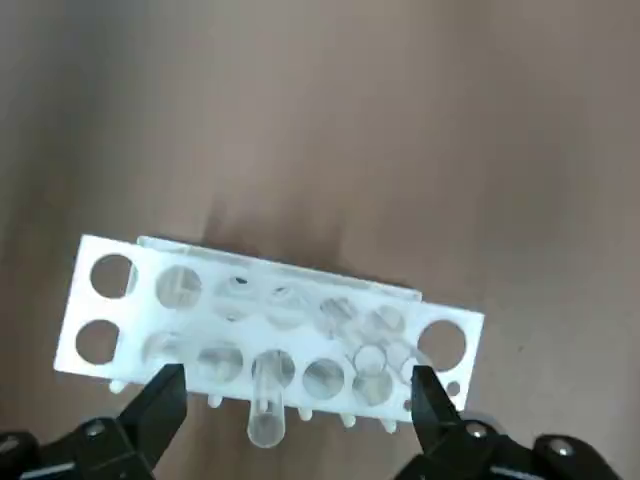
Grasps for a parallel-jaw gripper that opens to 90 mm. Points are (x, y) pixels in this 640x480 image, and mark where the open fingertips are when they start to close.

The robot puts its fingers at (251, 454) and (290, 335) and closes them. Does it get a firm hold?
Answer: Yes

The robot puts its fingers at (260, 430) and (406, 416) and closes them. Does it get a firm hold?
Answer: No

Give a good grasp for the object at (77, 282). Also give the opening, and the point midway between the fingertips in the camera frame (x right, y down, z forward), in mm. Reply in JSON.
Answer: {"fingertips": [[238, 404], [409, 384]], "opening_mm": 90, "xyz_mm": [3, 77, 200]}

